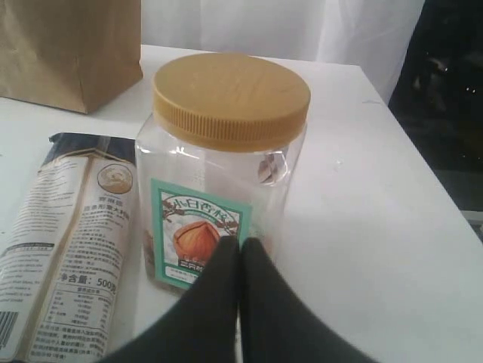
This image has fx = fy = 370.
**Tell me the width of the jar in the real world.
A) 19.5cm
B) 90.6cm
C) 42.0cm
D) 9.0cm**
D)

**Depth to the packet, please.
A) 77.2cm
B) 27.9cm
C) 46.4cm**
B)

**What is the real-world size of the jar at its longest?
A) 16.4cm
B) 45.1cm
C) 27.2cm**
A)

